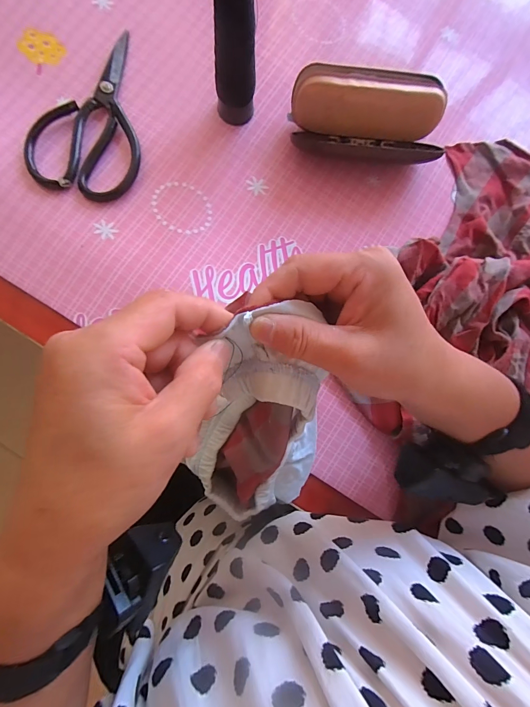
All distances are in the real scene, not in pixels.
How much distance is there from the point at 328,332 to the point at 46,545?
150 millimetres

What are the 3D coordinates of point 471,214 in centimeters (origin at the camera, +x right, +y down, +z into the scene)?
(23.3, -15.6, 37.5)

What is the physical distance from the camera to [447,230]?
37.5 centimetres

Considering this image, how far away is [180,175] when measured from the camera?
1.162 feet

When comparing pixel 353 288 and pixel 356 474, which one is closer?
pixel 353 288

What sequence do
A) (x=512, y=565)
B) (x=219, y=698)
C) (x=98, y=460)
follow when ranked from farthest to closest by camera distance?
(x=512, y=565), (x=219, y=698), (x=98, y=460)

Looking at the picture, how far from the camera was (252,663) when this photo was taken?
0.189m

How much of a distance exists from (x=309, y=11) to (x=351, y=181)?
212mm

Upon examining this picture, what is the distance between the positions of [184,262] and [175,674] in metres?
0.321

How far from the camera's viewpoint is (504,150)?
0.387m

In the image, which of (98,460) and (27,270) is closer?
(98,460)

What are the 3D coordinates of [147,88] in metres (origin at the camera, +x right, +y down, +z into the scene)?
(-0.127, -0.288, 0.362)

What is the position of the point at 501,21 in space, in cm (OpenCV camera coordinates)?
(28.6, -40.0, 40.3)

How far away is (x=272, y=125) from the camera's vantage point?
1.203ft

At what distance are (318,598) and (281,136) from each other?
16.97 inches

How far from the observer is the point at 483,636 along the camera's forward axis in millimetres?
176

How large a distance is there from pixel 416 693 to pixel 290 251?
1.100 feet

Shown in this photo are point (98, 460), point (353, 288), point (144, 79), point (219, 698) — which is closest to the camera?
point (98, 460)

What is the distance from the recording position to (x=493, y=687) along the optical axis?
14.9 centimetres

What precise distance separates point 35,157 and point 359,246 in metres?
0.344

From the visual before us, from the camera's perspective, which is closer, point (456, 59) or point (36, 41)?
point (36, 41)

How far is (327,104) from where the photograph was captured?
333 millimetres

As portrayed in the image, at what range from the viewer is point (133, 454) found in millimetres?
128
